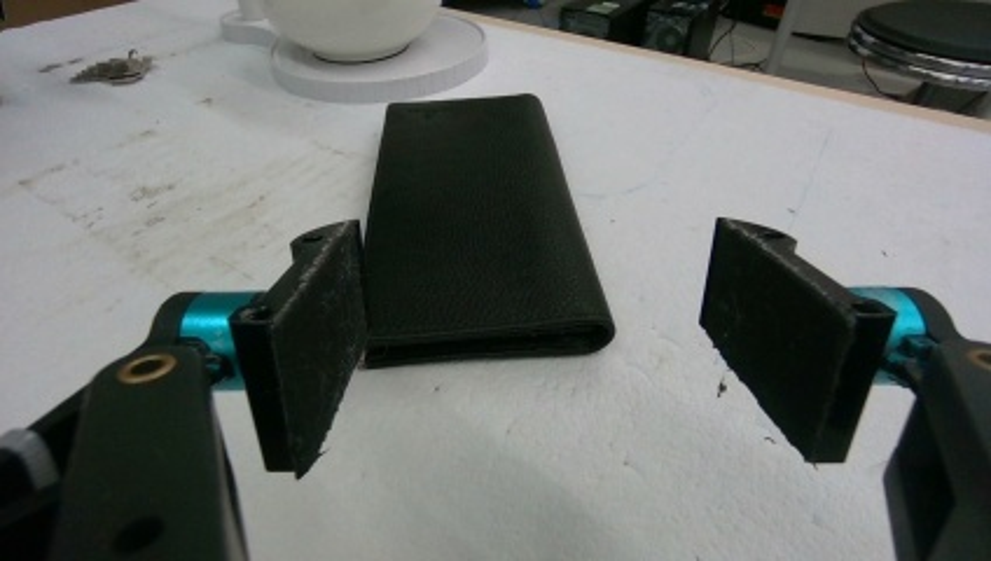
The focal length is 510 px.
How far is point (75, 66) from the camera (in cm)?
40.1
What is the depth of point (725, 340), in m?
0.113
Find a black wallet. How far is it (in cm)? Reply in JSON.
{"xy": [482, 288], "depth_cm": 18.9}
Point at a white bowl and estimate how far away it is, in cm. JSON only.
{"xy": [351, 29], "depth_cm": 33.2}
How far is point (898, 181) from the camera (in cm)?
26.5
